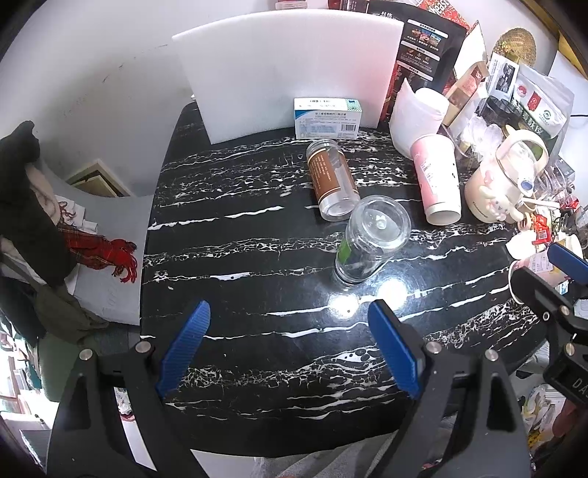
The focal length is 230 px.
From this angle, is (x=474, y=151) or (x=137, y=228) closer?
(x=474, y=151)

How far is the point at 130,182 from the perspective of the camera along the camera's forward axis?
0.779 m

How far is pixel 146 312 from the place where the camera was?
29.7 cm

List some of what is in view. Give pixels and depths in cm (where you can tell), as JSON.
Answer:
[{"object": "green label", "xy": [344, 252]}, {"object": "black marble table", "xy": [257, 330], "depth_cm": 28.3}, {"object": "pink paper cup", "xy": [437, 179], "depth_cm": 28.8}, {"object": "medicine box", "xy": [326, 117], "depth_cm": 36.7}, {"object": "white board", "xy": [287, 70], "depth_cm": 30.7}, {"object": "brown-labelled jar", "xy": [332, 179], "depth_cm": 29.9}]

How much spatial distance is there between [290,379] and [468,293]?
30.5 centimetres

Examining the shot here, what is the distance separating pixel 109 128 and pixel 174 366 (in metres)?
0.834

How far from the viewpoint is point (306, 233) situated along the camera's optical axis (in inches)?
13.24

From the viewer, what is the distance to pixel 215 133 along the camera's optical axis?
16.10 inches

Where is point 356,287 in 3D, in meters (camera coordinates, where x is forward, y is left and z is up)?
(0.298, -0.092, -0.072)

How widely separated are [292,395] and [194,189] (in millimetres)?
371

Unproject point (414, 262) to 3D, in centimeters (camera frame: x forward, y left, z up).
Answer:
(30.5, -18.9, -4.0)

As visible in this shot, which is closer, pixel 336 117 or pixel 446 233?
pixel 446 233

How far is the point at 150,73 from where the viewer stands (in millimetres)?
407

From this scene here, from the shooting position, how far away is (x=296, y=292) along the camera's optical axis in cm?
30.1

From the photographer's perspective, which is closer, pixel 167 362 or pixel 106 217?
pixel 167 362

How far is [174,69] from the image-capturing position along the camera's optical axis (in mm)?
419

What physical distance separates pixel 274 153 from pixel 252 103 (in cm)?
10.8

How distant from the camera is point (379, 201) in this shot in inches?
7.95
